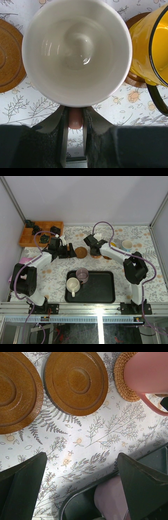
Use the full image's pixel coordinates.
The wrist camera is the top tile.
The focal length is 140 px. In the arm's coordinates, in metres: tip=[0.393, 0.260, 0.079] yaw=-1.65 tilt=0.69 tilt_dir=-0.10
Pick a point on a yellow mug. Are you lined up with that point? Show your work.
Yellow mug: pixel (163, 42)
Spot straight below the gripper: (75, 102)
Gap right in the picture ≈ 0.125 m
Gap up in the picture ≈ 0.070 m
Picture right, in the arm's axes = (cos(yaw), sin(yaw)) = (cos(-1.65), sin(-1.65)) = (-0.079, -0.997)
Picture up, in the arm's axes = (-sin(yaw), cos(yaw)) = (0.997, -0.079)
Move = gap right × picture right + gap up × picture up = 0.125 × (-0.079, -0.997) + 0.070 × (0.997, -0.079) = (0.060, -0.130) m
Goal = tip + move = (0.393, 0.260) + (0.060, -0.130) = (0.453, 0.130) m
Distance to move = √(0.060² + (-0.130)²) = 0.143 m
Lined up (within 0.02 m)? 0.143 ≥ 0.02, so no
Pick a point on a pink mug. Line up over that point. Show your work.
Pink mug: pixel (75, 53)
Spot straight below the gripper: (75, 102)
Gap right in the picture ≈ 0.000 m
Gap up in the picture ≈ 0.053 m
Picture right, in the arm's axes = (cos(yaw), sin(yaw)) = (cos(-1.65), sin(-1.65)) = (-0.079, -0.997)
Picture up, in the arm's axes = (-sin(yaw), cos(yaw)) = (0.997, -0.079)
Move = gap right × picture right + gap up × picture up = 0.000 × (-0.079, -0.997) + 0.053 × (0.997, -0.079) = (0.053, -0.004) m
Goal = tip + move = (0.393, 0.260) + (0.053, -0.004) = (0.446, 0.256) m
Distance to move = √(0.053² + (-0.004)²) = 0.053 m
Lined up before moving (within 0.02 m)? 0.053 ≥ 0.02, so no
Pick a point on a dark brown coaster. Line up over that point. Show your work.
Dark brown coaster: pixel (135, 79)
Spot straight below the gripper: (75, 102)
Gap right in the picture ≈ 0.093 m
Gap up in the picture ≈ 0.016 m
Picture right, in the arm's axes = (cos(yaw), sin(yaw)) = (cos(-1.65), sin(-1.65)) = (-0.079, -0.997)
Picture up, in the arm's axes = (-sin(yaw), cos(yaw)) = (0.997, -0.079)
Move = gap right × picture right + gap up × picture up = 0.093 × (-0.079, -0.997) + 0.016 × (0.997, -0.079) = (0.009, -0.094) m
Goal = tip + move = (0.393, 0.260) + (0.009, -0.094) = (0.402, 0.166) m
Distance to move = √(0.009² + (-0.094)²) = 0.094 m
Lined up before moving (within 0.02 m)? 0.094 ≥ 0.02, so no
